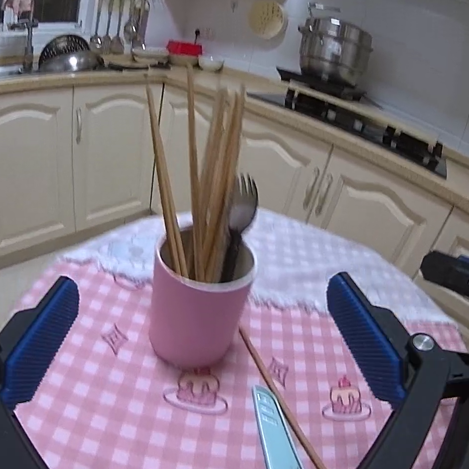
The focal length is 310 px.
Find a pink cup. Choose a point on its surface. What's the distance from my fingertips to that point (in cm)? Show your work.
Where the fingertips would meet: pixel (201, 271), depth ≈ 13.1 cm
Pink cup: pixel (199, 312), depth ≈ 20.9 cm
Ahead = object depth - fingertip depth = 20.9 - 13.1 = 7.8 cm
Right of the fingertips ≈ -0.2 cm
Down from the fingertips ≈ 5.2 cm
Total distance = √(ahead² + right² + down²) = √(7.8² + (-0.2)² + 5.2²) = 9.4 cm
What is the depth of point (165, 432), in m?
0.186
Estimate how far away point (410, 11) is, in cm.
93.9
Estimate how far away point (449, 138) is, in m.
0.984
